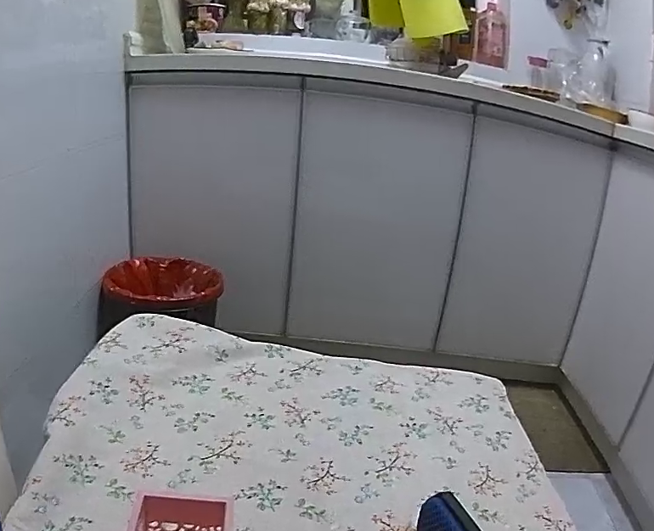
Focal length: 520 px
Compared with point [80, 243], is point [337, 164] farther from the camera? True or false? True.
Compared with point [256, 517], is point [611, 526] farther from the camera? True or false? True.
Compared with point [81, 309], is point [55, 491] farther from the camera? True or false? False.
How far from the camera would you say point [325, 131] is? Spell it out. One hundred sixteen centimetres.
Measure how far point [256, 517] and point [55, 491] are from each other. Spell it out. Twenty-one centimetres.
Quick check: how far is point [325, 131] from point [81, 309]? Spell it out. Sixty-five centimetres.
